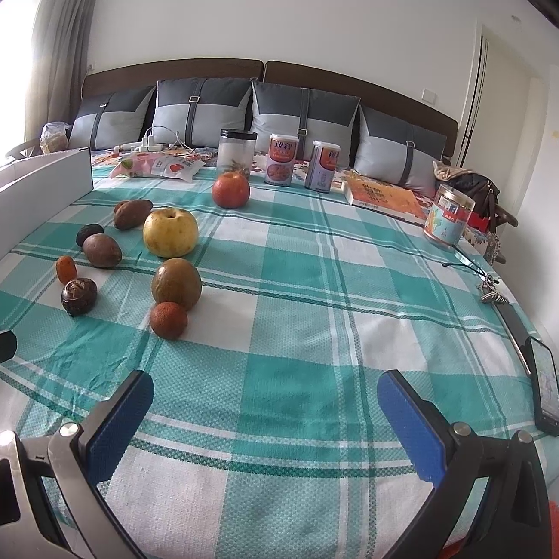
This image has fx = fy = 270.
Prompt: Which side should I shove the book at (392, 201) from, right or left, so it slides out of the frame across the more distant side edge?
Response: right

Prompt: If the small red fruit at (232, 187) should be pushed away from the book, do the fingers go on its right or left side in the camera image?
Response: right

